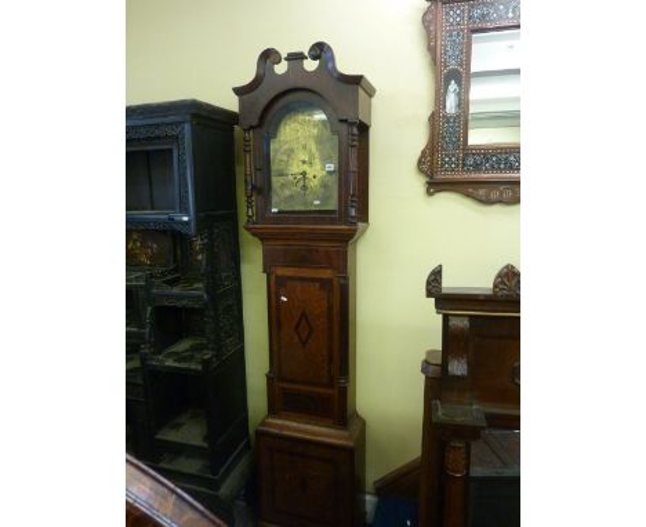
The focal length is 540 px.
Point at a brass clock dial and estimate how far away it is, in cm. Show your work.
Pixel: (304, 162)
Opposite edges: (302, 210), (305, 104)
Size in the image = √((305 − 302)² + (210 − 104)²) = 106 px
Physical size ≈ 44.9 cm
Distance = focal length × physical size ÷ size in the image = 540 × 44.9 ÷ 106 = 228.7 cm
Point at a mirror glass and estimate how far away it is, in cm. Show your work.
Pixel: (494, 88)
Opposite edges: (493, 142), (497, 32)
Size in the image = √((497 − 493)² + (142 − 32)²) = 110 px
Physical size ≈ 46.2 cm
Distance = focal length × physical size ÷ size in the image = 540 × 46.2 ÷ 110 = 226.8 cm
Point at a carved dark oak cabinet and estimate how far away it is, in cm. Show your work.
Pixel: (184, 297)
Opposite edges: (175, 101), (198, 498)
Size in the image = √((198 − 175)² + (498 − 101)²) = 398 px
Physical size ≈ 187.5 cm
Distance = focal length × physical size ÷ size in the image = 540 × 187.5 ÷ 398 = 254.4 cm
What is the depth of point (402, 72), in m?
2.385
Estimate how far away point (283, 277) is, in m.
2.388
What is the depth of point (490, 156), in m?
2.304
